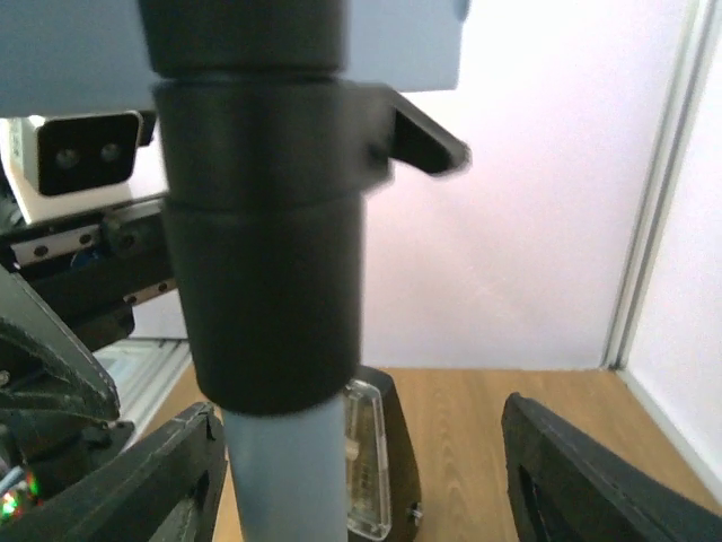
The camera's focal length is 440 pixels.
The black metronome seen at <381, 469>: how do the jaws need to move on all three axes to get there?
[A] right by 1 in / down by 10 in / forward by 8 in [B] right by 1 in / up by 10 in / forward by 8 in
A
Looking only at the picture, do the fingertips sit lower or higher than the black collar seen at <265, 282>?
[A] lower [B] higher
A
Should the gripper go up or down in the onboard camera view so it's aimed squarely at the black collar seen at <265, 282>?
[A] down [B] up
B
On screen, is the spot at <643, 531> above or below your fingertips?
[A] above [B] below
B
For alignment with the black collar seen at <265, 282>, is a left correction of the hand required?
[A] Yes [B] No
A
